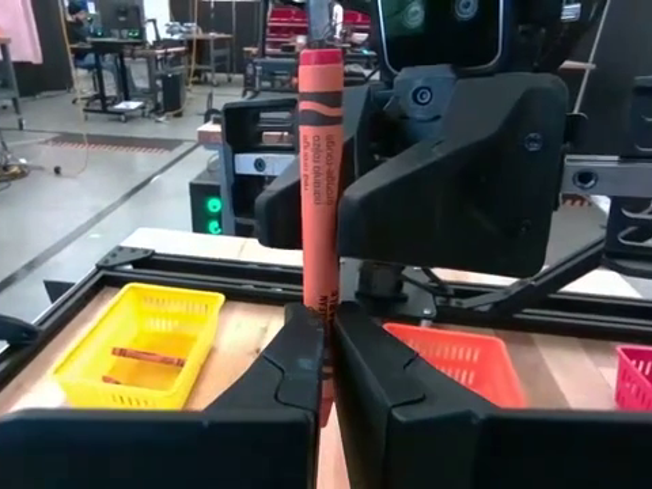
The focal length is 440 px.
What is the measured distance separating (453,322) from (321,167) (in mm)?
489

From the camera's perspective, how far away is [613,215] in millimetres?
145

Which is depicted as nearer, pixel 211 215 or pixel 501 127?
pixel 501 127

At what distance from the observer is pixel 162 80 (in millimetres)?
5411

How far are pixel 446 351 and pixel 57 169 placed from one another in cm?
411.8

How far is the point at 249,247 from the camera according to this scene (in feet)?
2.238

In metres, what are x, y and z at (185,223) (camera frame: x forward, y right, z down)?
(2.820, -0.926, -0.138)

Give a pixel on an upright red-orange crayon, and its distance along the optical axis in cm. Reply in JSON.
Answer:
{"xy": [317, 177], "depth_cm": 9.1}

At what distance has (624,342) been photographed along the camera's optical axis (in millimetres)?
536

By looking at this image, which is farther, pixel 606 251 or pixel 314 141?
pixel 606 251

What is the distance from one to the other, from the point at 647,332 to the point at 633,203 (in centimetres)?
48.9

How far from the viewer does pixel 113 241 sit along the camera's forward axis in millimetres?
2541

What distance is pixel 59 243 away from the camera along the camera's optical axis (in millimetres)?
2469

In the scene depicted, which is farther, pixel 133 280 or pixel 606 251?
pixel 133 280

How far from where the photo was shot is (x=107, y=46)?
4.948 m

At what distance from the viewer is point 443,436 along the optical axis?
0.156 ft

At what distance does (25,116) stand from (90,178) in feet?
8.299

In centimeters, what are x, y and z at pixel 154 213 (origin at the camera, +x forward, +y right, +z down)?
(292.5, -118.1, -21.0)
